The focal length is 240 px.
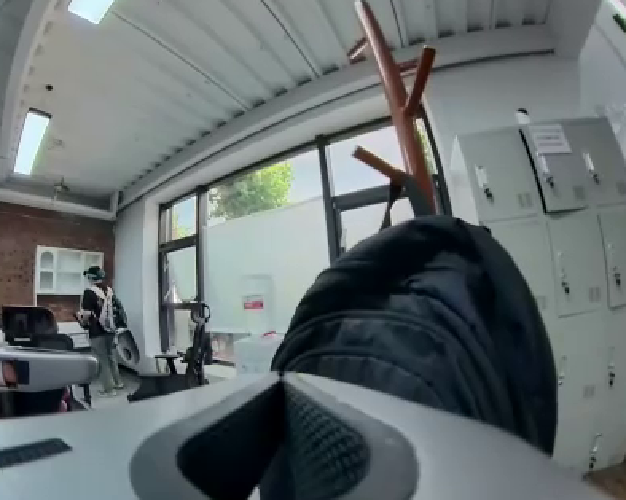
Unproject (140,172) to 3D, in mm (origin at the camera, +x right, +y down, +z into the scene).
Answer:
(-2377, -1102, 2775)

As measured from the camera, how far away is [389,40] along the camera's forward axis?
1513 mm

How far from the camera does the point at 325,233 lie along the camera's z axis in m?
2.124

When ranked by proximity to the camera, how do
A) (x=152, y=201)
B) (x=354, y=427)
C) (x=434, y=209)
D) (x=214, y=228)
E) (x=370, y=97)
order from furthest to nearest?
(x=152, y=201), (x=214, y=228), (x=370, y=97), (x=434, y=209), (x=354, y=427)

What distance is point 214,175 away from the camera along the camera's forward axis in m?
2.672

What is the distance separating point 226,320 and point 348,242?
1.582 metres

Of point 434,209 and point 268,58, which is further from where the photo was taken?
point 268,58

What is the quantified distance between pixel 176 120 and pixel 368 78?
6.073 feet

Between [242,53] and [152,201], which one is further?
[152,201]

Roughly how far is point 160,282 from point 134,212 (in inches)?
45.62

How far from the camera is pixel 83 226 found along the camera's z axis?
9.069ft

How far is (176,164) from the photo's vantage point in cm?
253.9

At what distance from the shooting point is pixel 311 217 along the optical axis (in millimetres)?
2203

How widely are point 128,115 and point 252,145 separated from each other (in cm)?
130.5

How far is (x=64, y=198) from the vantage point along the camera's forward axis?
2.528 metres

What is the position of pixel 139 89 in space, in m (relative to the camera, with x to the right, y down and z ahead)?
(-1.459, -1.406, 1.533)

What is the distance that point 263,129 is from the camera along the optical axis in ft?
7.073

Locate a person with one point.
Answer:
(104, 308)
